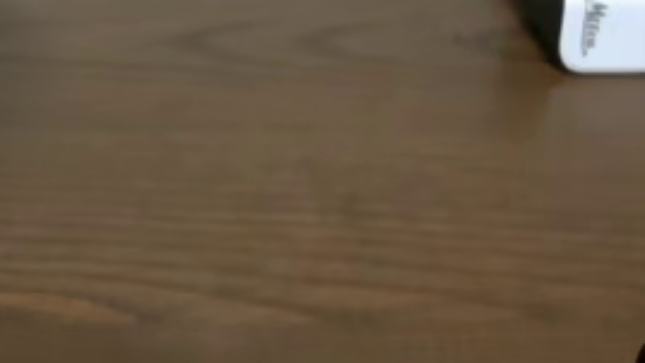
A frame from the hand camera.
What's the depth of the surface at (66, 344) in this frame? 30.7 centimeters
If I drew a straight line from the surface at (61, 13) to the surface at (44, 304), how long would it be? 28.5 centimeters
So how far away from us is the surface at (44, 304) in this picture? 32.2 centimeters
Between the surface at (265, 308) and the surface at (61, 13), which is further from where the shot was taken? The surface at (61, 13)
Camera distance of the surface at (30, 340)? 30.6 centimeters
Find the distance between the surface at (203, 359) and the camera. 30.7 centimeters
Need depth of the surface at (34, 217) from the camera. 36.5 centimeters
